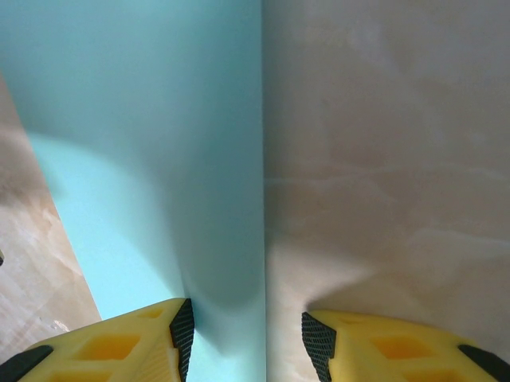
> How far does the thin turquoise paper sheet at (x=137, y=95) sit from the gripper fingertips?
about 0.068 m
